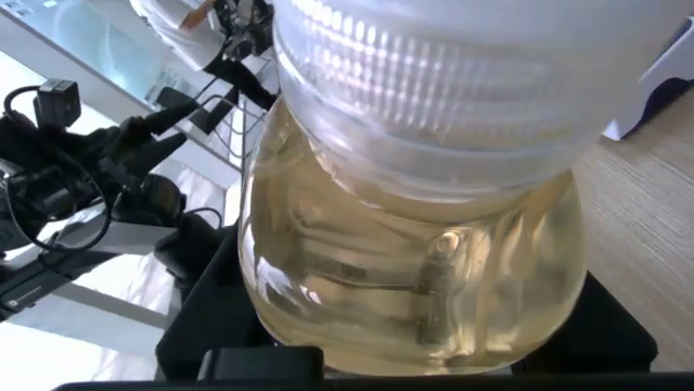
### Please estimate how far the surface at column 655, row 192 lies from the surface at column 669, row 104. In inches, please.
Around 4.3 inches, point to point.

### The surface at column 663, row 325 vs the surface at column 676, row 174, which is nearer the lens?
The surface at column 663, row 325 is closest.

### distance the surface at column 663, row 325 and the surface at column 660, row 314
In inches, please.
Around 0.4 inches.

